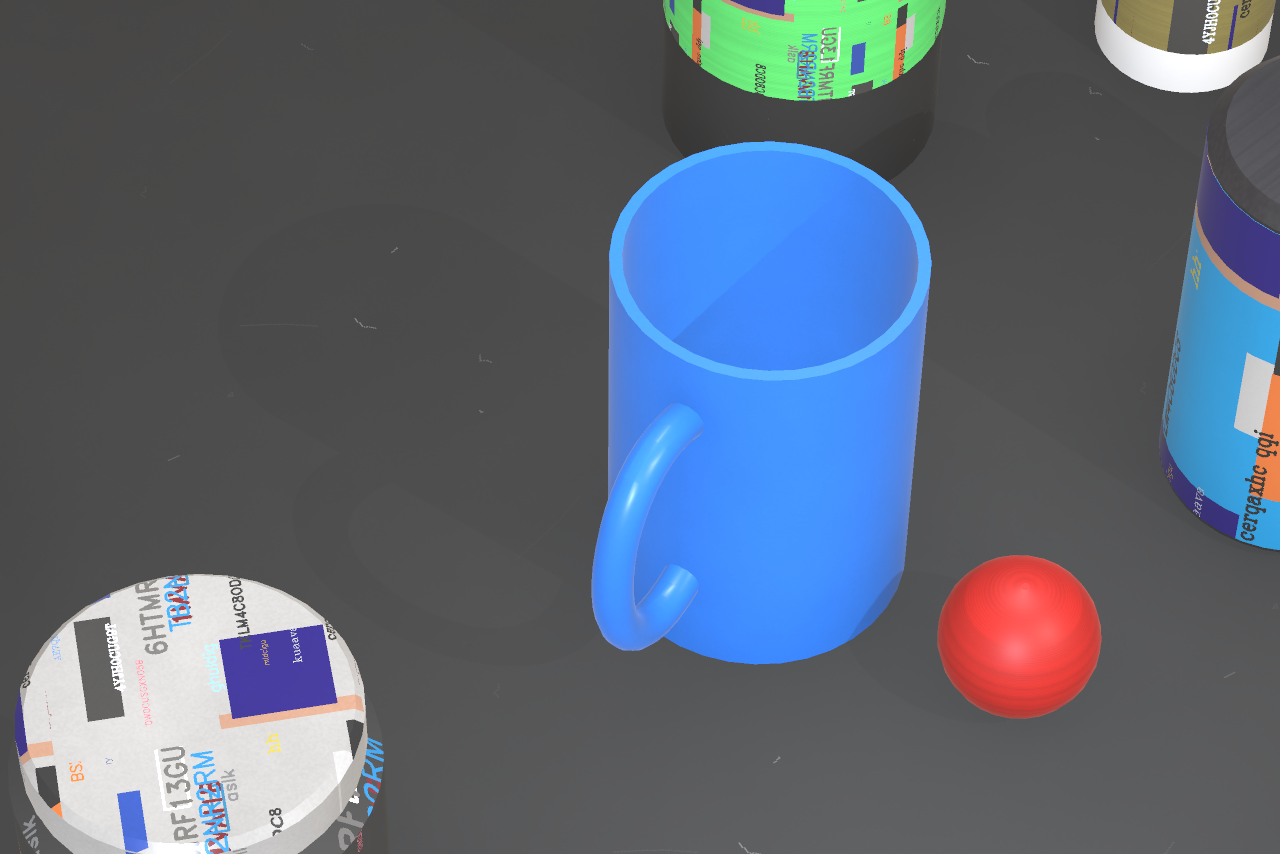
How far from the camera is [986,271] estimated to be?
116.9cm

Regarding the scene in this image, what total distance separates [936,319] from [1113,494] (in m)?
0.073

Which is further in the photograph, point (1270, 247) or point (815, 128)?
point (815, 128)

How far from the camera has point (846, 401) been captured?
101.3cm

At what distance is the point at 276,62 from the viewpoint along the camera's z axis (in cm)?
121.6

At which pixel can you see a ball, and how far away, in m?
[1019,636], 1.045 m

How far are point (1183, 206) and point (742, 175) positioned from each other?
0.589 ft

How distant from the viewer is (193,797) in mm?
916

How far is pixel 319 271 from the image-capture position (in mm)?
1166

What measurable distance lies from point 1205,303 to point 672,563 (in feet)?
0.472

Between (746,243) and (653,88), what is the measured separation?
5.87 inches

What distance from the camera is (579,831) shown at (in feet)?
3.449

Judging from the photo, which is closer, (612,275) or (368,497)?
(612,275)

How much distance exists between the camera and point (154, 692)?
0.934 m

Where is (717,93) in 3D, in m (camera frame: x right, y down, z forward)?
(0.021, -0.089, 1.163)

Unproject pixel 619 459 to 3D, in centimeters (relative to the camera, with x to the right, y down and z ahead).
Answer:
(-0.5, 0.8, 106.0)

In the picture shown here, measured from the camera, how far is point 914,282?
1.036 meters

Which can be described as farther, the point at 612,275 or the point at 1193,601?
the point at 1193,601
